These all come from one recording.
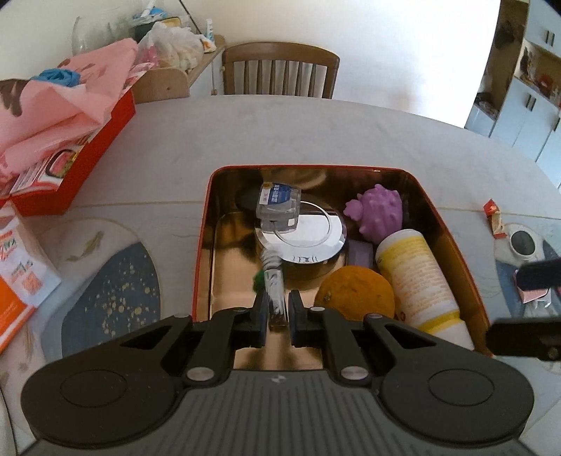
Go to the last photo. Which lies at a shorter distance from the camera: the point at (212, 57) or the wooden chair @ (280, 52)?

Checking the point at (212, 57) against the wooden chair @ (280, 52), the one with less depth is the point at (212, 57).

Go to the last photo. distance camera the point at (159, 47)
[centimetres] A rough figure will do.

Looking through the camera, the point at (159, 47) is about 43 centimetres away.

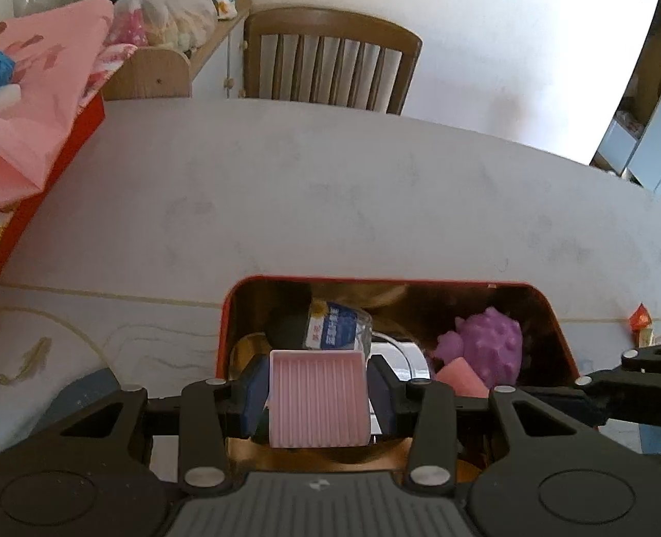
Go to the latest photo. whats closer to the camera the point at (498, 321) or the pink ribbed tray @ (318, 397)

Between the point at (498, 321) and the pink ribbed tray @ (318, 397), the one that comes first in depth is the pink ribbed tray @ (318, 397).

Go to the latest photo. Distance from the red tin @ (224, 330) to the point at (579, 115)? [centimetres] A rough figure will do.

The distance of the point at (579, 115) from the red tin @ (224, 330) is about 144 centimetres.

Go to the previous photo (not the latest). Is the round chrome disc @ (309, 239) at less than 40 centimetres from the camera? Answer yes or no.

Yes.

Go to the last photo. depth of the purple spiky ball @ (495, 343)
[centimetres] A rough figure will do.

The z-distance from the camera to the purple spiky ball @ (495, 343) is 19 centimetres.

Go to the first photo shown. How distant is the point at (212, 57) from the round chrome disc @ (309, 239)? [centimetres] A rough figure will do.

Measured in 3D, the distance from the round chrome disc @ (309, 239) to the point at (212, 57) is 73 centimetres.

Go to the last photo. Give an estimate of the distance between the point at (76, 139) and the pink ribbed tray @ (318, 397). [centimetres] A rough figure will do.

The point at (76, 139) and the pink ribbed tray @ (318, 397) sit about 38 centimetres from each other.

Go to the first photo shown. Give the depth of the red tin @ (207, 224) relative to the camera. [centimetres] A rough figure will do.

Seen from the camera, the red tin @ (207, 224) lies at a depth of 18 centimetres.

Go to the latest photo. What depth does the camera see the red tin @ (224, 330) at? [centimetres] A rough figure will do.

The camera is separated from the red tin @ (224, 330) by 16 centimetres.

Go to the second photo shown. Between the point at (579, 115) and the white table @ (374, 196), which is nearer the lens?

Between the white table @ (374, 196) and the point at (579, 115), the lens is nearest to the white table @ (374, 196).

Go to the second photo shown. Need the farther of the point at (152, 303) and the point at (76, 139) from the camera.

Between the point at (152, 303) and the point at (76, 139), the one lying at greater depth is the point at (76, 139).

